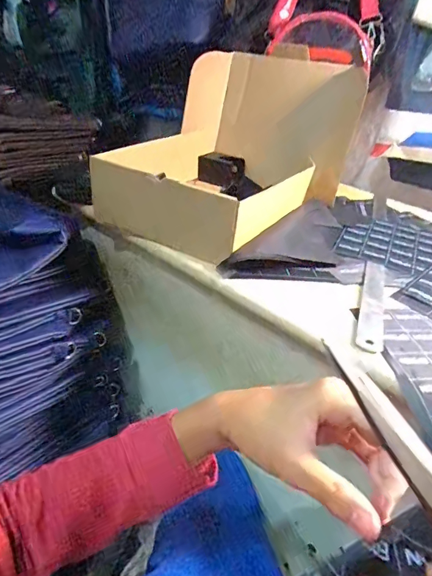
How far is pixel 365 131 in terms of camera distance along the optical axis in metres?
0.95

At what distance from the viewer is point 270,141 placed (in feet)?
3.11

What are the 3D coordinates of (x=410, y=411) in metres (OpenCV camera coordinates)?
(0.189, 0.120, 0.400)

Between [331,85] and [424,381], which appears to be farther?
[331,85]

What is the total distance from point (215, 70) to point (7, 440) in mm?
764

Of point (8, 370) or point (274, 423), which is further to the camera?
point (8, 370)

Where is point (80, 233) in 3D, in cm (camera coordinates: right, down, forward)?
(-24.6, -9.9, 75.2)

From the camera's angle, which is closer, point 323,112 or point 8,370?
point 8,370

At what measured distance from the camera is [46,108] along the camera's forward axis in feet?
3.11

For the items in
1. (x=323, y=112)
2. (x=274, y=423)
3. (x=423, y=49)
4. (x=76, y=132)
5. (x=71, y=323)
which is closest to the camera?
(x=274, y=423)

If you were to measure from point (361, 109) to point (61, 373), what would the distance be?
782mm

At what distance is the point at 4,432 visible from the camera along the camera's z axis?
595 mm

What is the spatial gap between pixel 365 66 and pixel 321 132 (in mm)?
153

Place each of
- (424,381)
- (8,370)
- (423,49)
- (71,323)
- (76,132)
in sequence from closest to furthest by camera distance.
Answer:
(424,381) → (8,370) → (71,323) → (423,49) → (76,132)

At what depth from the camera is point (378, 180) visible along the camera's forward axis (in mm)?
964

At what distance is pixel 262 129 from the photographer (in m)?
0.93

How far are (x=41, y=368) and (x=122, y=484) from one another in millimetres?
362

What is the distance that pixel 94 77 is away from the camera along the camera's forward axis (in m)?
0.87

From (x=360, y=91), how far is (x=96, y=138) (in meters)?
0.70

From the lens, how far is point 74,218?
76.1cm

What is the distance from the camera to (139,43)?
81.7 centimetres

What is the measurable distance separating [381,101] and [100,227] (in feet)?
2.16

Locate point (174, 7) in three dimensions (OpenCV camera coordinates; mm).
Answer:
(-79, -539, 794)
